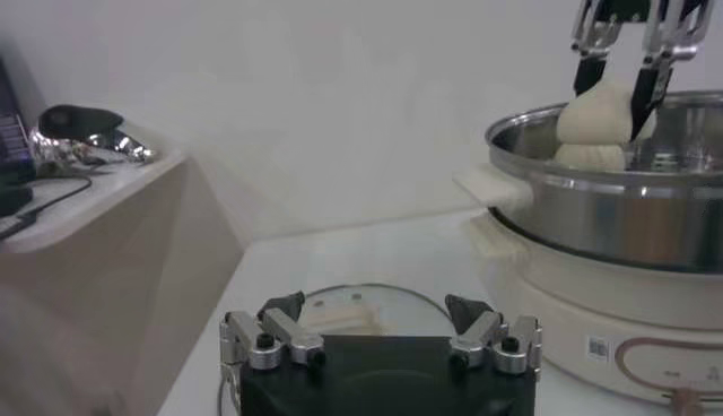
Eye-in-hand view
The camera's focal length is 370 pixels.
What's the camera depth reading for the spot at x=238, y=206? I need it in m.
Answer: 0.736
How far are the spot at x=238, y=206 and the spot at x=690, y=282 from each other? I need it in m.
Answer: 0.677
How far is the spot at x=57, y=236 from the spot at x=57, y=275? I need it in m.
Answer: 0.519
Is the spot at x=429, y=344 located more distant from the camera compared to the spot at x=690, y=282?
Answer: No
